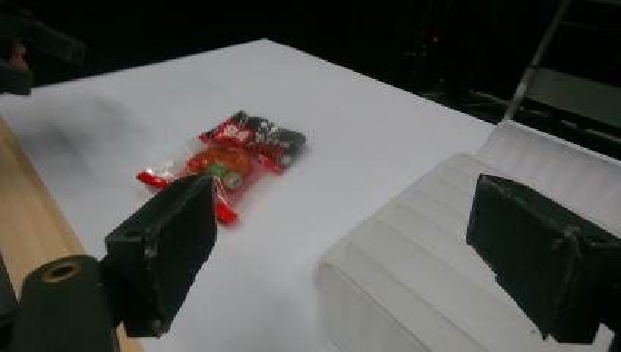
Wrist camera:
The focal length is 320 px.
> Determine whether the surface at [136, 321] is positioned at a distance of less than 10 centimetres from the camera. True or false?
True
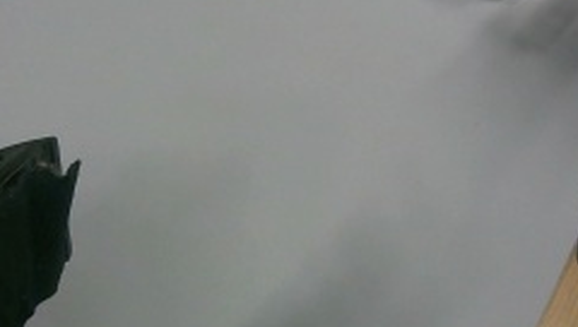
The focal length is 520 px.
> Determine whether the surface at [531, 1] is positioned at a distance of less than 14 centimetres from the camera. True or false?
False
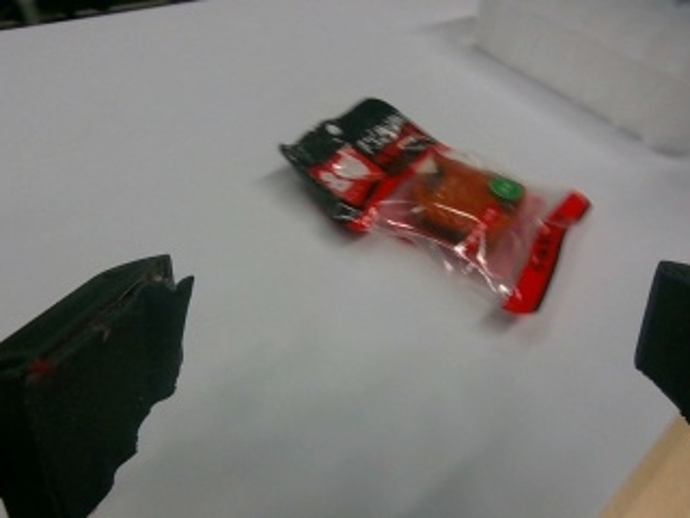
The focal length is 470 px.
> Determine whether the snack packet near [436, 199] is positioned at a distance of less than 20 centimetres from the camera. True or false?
False
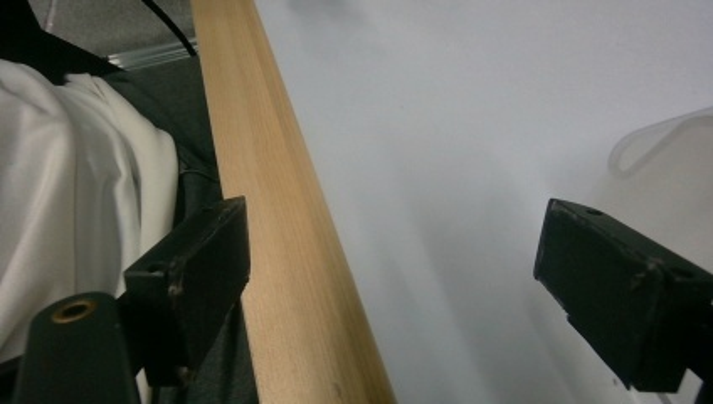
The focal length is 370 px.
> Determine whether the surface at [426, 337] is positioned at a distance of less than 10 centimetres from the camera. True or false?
False
